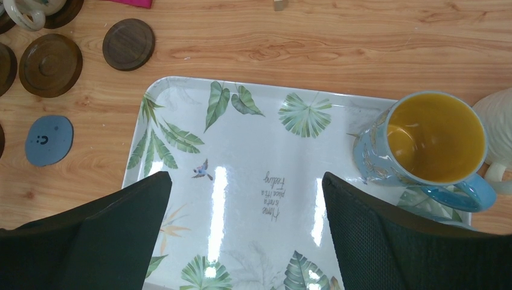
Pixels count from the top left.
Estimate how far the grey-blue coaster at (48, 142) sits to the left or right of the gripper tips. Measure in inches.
Approximately 12.8 inches to the left.
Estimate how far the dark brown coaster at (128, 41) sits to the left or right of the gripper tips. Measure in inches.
Approximately 7.8 inches to the left.
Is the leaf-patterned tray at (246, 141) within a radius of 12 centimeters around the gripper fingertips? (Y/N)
N
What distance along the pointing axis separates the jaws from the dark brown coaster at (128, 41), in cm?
31.3 centimeters from the fingertips.
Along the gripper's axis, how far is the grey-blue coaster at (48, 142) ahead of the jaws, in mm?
About 188 millimeters, forward only.
